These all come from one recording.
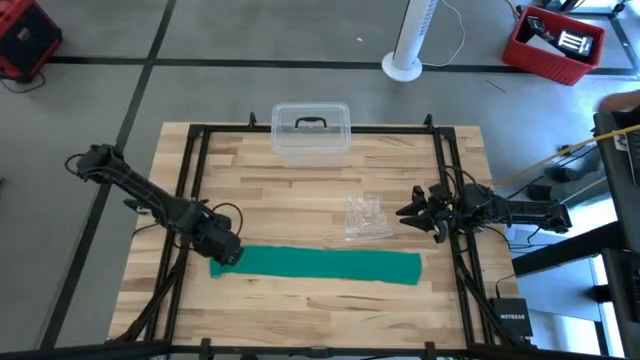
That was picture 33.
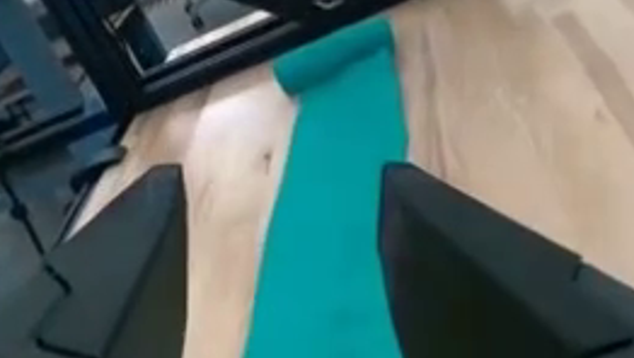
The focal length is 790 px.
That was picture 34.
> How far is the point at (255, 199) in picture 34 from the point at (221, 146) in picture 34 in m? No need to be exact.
0.12 m
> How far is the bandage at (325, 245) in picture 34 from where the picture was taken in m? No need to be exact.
0.46 m
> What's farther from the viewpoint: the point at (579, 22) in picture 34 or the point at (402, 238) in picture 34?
the point at (579, 22) in picture 34
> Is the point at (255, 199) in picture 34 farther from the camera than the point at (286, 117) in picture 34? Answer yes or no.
no
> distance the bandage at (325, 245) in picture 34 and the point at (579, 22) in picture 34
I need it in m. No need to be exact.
0.24 m
